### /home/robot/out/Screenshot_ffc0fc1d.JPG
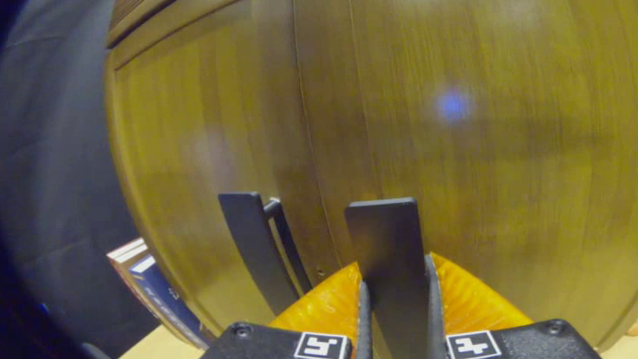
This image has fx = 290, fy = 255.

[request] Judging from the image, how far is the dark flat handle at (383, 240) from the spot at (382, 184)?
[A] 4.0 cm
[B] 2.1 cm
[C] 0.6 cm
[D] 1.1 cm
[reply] A
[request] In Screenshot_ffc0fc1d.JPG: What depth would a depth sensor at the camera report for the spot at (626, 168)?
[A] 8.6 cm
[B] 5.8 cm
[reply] A
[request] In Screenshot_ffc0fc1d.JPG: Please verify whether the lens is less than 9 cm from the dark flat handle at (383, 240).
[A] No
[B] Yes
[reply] A
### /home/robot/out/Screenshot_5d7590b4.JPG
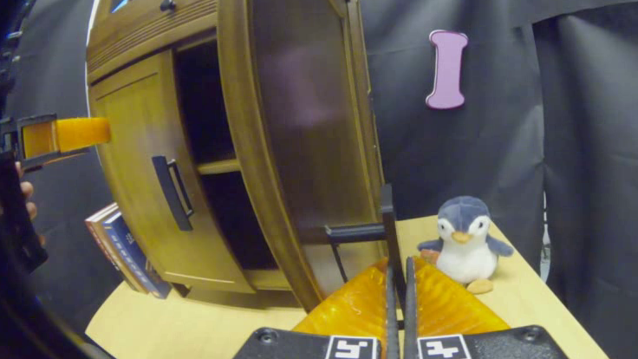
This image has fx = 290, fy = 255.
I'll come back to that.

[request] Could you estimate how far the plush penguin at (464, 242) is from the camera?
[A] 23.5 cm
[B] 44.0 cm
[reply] B
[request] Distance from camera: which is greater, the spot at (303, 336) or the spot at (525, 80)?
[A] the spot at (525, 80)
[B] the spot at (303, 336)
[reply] A
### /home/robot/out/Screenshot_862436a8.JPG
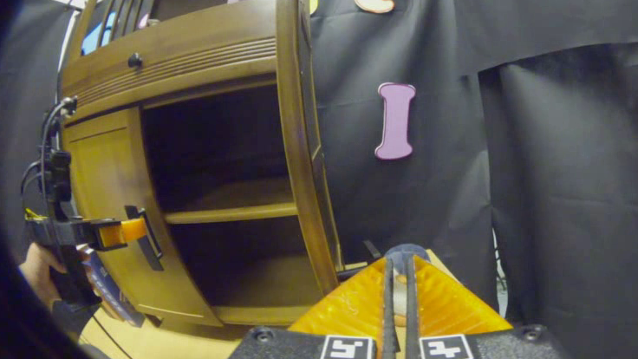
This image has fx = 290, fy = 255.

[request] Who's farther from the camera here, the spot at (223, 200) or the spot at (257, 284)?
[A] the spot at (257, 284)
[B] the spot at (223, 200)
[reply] A
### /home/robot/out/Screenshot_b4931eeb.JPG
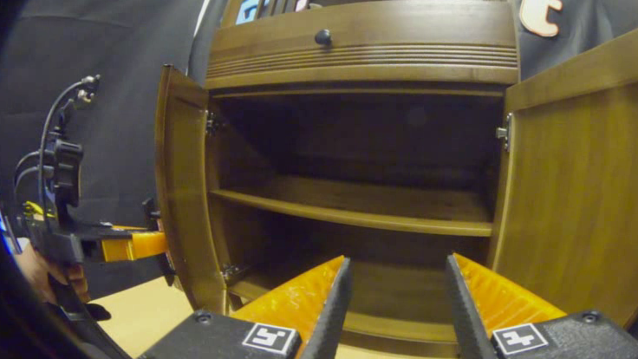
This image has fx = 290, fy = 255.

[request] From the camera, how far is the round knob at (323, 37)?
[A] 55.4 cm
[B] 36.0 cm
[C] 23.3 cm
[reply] B
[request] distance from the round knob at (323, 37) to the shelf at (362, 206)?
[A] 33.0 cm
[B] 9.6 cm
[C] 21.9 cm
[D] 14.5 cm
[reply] A
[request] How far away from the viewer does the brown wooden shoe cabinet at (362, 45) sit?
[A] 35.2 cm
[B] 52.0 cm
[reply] A
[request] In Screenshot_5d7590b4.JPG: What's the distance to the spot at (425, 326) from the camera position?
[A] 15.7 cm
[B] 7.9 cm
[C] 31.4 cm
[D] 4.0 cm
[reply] B
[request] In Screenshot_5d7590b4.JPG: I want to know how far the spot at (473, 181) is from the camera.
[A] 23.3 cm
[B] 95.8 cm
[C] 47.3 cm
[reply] B
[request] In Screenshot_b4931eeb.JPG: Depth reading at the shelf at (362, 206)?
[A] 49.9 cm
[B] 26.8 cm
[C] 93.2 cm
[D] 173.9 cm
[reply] A
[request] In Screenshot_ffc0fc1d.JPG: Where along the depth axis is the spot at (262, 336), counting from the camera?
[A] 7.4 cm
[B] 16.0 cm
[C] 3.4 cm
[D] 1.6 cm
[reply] A
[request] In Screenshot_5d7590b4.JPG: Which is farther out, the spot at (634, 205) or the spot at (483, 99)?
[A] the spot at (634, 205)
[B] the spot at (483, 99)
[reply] B
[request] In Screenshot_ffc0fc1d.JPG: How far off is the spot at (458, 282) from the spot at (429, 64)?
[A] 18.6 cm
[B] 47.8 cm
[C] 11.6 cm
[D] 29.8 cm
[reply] C
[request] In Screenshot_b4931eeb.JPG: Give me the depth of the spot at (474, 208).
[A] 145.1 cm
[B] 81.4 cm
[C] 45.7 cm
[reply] C
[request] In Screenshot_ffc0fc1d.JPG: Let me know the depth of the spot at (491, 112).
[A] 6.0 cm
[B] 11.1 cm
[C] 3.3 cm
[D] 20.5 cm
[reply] B
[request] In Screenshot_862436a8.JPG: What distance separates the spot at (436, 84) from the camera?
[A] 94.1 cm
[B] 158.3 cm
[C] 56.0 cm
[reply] A
